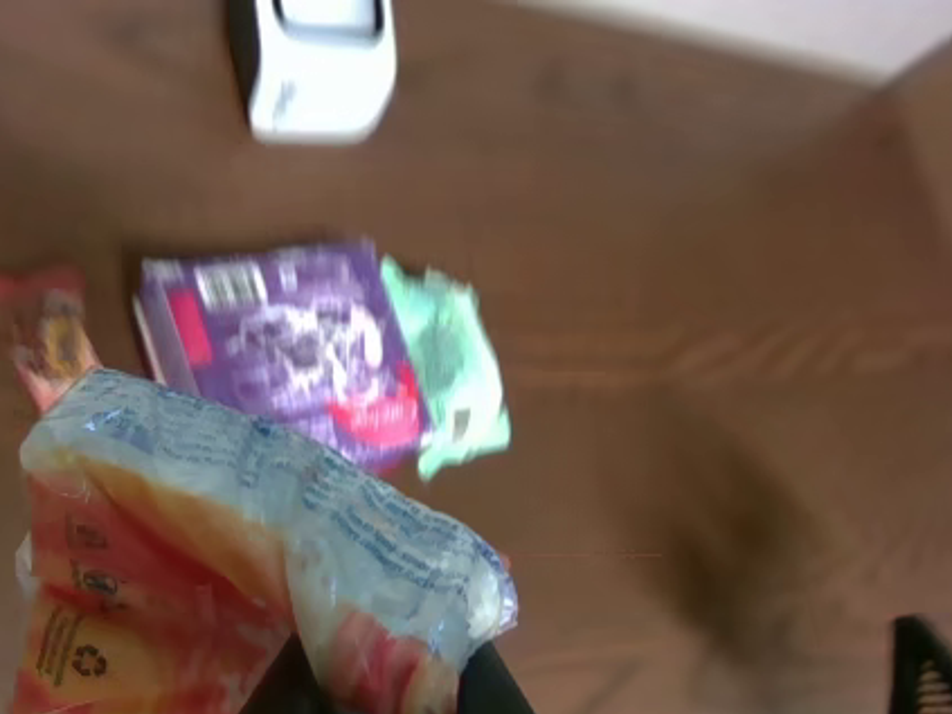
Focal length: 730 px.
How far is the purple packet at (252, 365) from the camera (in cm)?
37.1
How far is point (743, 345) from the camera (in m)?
0.60
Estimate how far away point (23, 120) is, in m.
0.40
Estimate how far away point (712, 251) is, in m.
0.62
